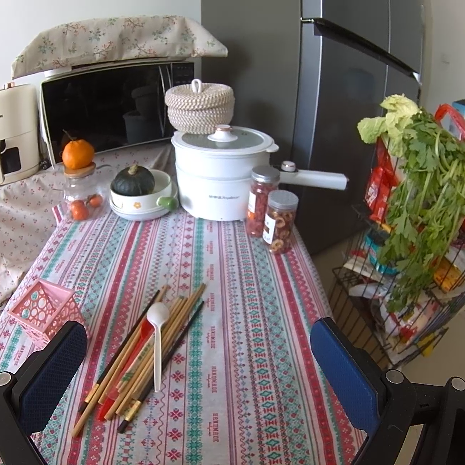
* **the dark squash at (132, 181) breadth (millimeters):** 100
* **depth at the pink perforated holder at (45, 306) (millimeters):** 338
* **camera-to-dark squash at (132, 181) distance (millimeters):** 587
